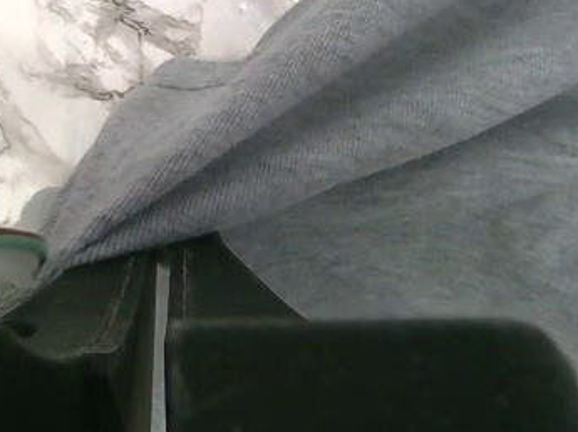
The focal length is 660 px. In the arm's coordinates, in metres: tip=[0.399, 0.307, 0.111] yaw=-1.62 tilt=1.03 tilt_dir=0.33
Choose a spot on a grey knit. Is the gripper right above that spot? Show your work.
Grey knit: at (453, 74)
Where the gripper would land: (317, 186)
Offset right in the picture ≈ 0.055 m
Offset up in the picture ≈ 0.029 m
Picture right, in the arm's axes = (cos(yaw), sin(yaw)) = (cos(-1.62), sin(-1.62)) = (-0.049, -0.999)
Picture up, in the arm's axes = (-sin(yaw), cos(yaw)) = (0.999, -0.049)
Move = offset right * picture right + offset up * picture up = 0.055 * (-0.049, -0.999) + 0.029 * (0.999, -0.049) = (0.026, -0.056) m
Goal = tip + move = (0.399, 0.307) + (0.026, -0.056) = (0.425, 0.251) m
Length of the move = sqrt(0.026^2 + (-0.056)^2) = 0.062 m
Lined up (within 0.02 m)? 0.062 >= 0.02, so no
